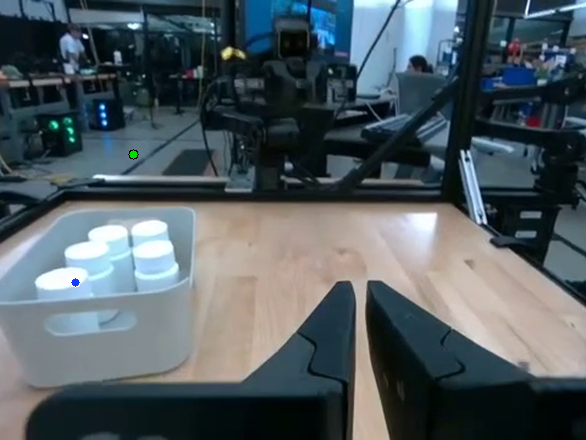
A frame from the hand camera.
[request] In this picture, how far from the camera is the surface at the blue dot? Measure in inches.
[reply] 13 inches
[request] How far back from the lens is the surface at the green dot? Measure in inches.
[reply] 139 inches
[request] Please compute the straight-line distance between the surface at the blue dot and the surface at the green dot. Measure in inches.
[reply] 138 inches
